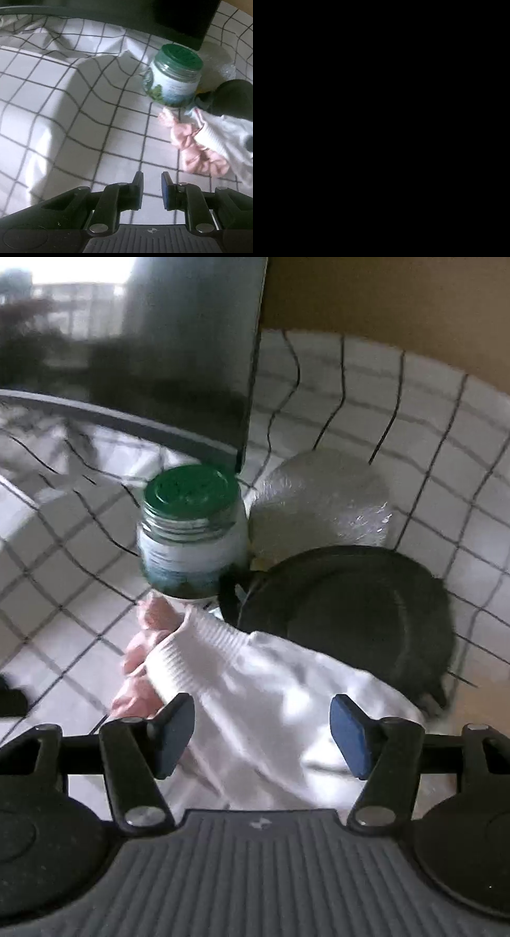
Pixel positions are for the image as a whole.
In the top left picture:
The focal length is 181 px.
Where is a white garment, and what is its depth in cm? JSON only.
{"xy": [227, 137], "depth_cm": 22.7}
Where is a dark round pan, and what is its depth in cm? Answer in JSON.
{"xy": [240, 100], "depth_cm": 28.3}
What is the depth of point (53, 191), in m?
0.154
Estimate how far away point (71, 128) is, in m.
0.194
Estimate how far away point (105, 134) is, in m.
0.219
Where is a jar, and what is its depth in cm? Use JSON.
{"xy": [173, 76], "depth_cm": 22.8}
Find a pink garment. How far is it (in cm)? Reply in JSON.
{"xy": [195, 155], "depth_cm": 22.5}
